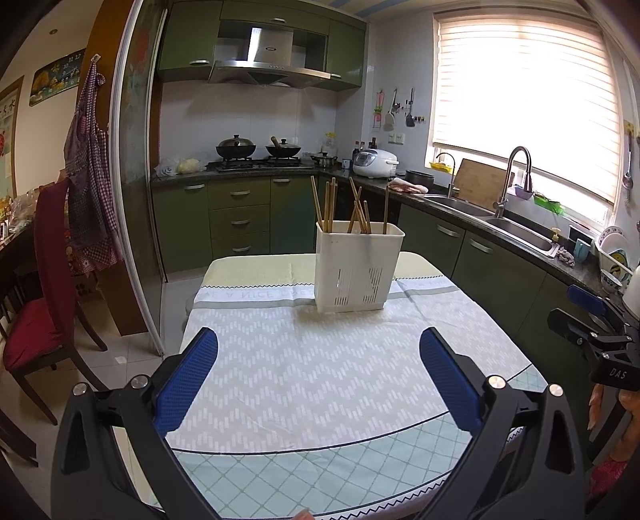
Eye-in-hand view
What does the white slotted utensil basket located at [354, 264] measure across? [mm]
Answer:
roughly 140 millimeters
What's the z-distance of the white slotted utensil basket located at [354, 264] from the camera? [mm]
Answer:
roughly 398 millimeters
